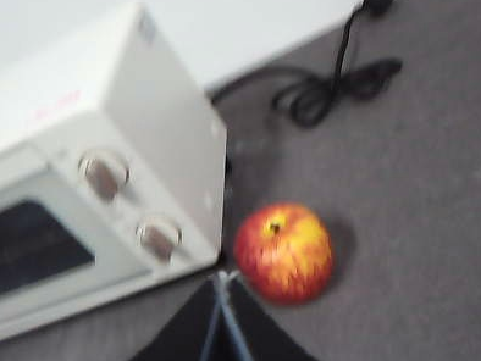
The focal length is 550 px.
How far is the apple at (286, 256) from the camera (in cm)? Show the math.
Physical span ≈ 7.7 cm
Edges: (262, 208), (308, 299)
Span in pixels = √((308 − 262)² + (299 − 208)²) = 102 px
Distance from the camera = focal length × physical span / span in pixels = 550 × 7.7 / 102 = 41.5 cm
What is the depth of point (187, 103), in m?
0.534
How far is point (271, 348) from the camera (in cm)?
9.3
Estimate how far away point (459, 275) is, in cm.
37.9
